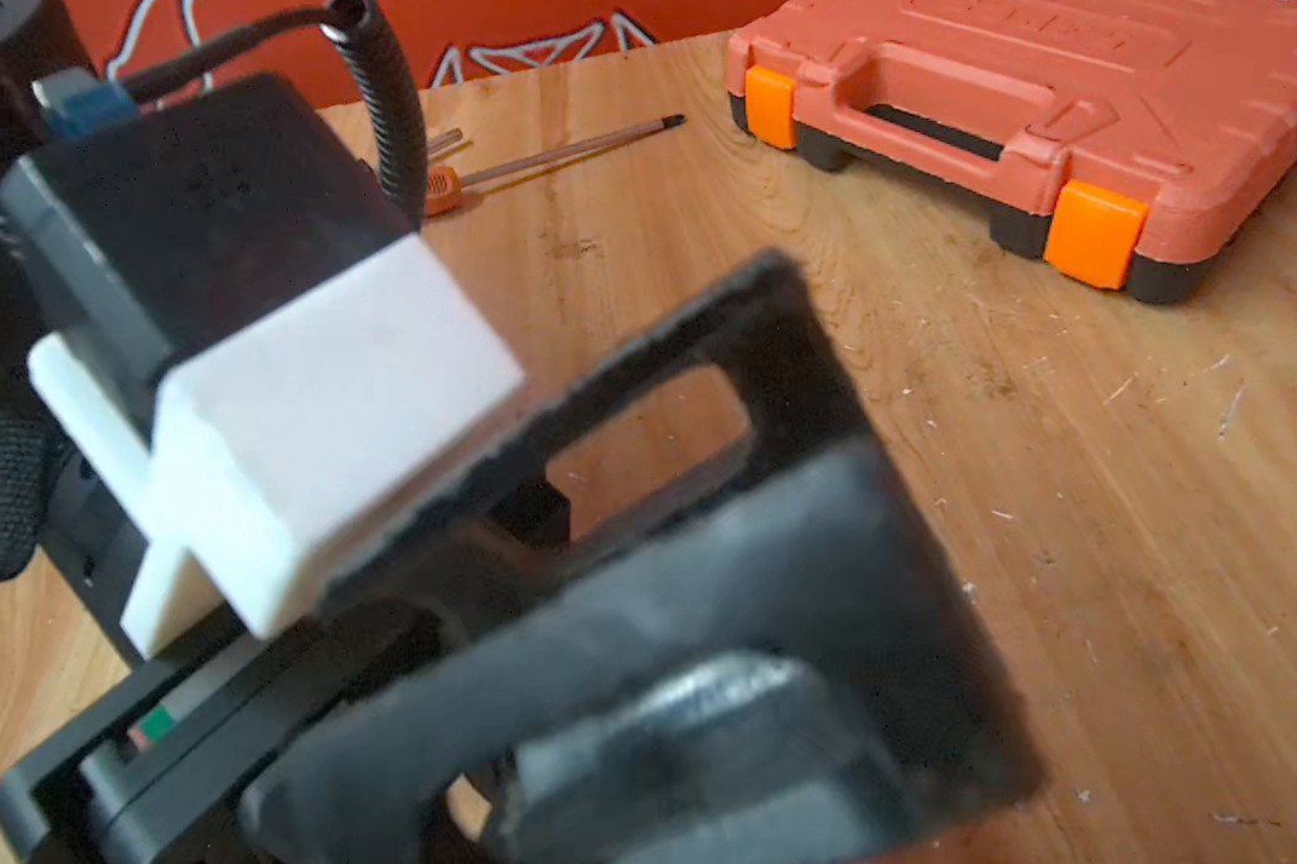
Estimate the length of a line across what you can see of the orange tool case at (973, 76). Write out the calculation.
True size ~ 27.2 cm
Opposite edges: (766, 15), (1289, 170)
Size in pixels = sqrt((1289 - 766)**2 + (170 - 15)**2) = 545 px
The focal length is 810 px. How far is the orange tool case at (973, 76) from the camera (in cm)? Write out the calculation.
Distance from the camera = focal length * true size / size in pixels = 810 * 27.2 / 545 = 40.4 cm
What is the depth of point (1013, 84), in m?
0.40
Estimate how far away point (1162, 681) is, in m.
0.25
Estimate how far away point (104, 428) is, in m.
0.10
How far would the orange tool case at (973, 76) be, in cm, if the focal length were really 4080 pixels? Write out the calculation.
Distance from the camera = focal length * true size / size in pixels = 4080 * 27.2 / 545 = 203.6 cm
